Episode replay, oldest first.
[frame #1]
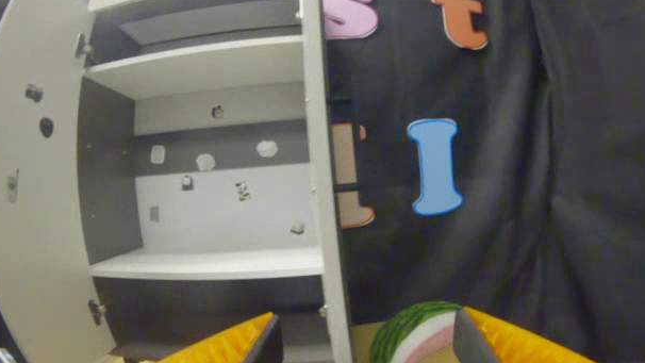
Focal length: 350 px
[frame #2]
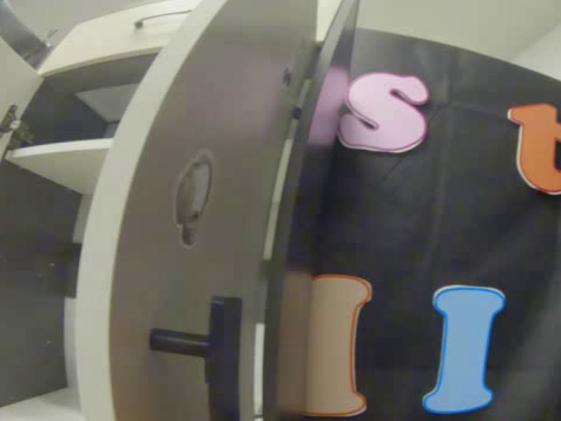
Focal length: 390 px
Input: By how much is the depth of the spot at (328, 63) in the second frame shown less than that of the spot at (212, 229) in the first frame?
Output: 424 mm
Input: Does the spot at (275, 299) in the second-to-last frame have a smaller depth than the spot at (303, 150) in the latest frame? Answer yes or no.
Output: no
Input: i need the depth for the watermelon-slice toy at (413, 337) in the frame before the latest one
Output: about 709 mm
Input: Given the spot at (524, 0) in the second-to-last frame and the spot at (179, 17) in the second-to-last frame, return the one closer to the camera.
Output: the spot at (179, 17) in the second-to-last frame
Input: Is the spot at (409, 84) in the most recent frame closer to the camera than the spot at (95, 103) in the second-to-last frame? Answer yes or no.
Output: no
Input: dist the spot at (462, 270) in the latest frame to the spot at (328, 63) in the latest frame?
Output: about 536 mm
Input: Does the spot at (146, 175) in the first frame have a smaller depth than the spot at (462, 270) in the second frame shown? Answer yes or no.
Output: no
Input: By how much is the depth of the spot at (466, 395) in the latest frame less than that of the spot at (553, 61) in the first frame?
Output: 290 mm
